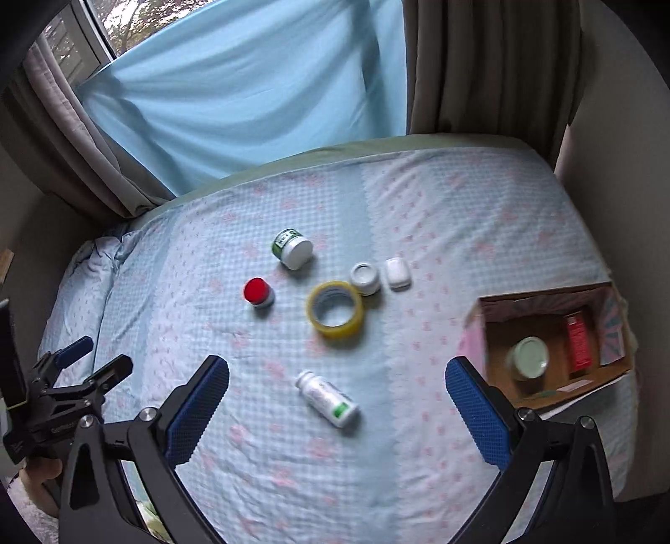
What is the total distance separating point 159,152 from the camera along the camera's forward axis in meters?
0.81

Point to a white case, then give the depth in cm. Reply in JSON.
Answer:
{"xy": [397, 272], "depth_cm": 46.5}

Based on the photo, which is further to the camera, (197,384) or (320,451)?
(320,451)

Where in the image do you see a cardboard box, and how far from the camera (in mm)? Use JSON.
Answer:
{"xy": [545, 391], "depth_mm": 289}

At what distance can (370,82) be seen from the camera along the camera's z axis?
67.9 cm

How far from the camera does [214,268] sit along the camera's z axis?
1.934ft

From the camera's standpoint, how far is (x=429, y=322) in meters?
0.43

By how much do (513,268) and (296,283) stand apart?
44.5 centimetres

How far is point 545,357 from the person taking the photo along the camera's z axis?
30.4 centimetres

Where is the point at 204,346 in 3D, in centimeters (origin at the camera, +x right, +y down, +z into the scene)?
(-28.9, 13.3, 50.2)

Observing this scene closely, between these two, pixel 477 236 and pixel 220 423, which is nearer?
pixel 220 423

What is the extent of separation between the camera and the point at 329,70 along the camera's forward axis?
633 millimetres

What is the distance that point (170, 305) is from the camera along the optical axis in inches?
22.64

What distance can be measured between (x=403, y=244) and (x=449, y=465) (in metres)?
0.42

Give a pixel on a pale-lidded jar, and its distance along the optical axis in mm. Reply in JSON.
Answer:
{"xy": [528, 358], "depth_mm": 313}

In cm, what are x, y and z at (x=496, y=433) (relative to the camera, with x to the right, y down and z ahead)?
(5.4, 4.9, 6.3)

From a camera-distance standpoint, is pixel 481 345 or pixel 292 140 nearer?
pixel 481 345

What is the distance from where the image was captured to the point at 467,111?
585 mm

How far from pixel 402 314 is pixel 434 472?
28.5 cm

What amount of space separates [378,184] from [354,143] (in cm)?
21.5

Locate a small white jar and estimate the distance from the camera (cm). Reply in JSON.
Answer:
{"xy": [364, 277], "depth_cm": 44.4}

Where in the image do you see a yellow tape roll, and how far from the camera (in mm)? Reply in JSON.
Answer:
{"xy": [335, 315], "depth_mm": 473}

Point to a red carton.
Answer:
[579,342]
